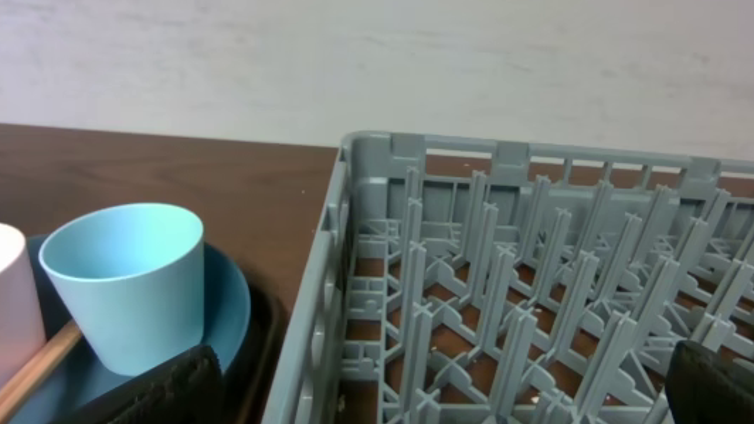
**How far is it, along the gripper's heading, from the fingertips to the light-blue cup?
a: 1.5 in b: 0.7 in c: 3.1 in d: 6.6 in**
d

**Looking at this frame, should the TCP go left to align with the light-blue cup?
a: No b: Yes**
b

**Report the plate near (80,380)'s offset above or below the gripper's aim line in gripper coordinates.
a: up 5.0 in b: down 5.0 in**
b

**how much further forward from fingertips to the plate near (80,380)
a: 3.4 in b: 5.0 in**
b

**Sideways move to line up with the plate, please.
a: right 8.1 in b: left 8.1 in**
b

